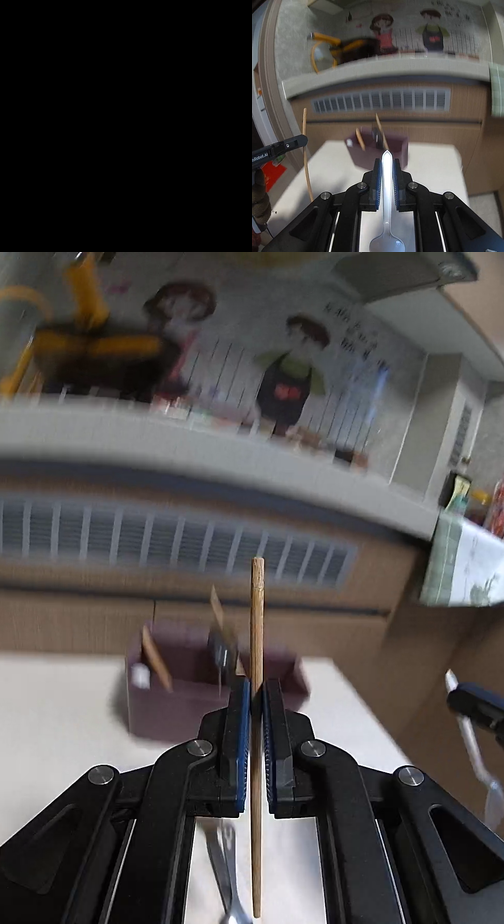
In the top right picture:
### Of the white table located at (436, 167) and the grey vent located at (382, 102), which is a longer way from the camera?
grey vent

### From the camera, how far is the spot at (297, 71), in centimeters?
58

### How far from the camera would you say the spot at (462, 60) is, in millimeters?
247

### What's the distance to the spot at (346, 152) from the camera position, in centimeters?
48

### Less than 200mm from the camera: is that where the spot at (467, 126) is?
no

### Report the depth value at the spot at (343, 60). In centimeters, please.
58

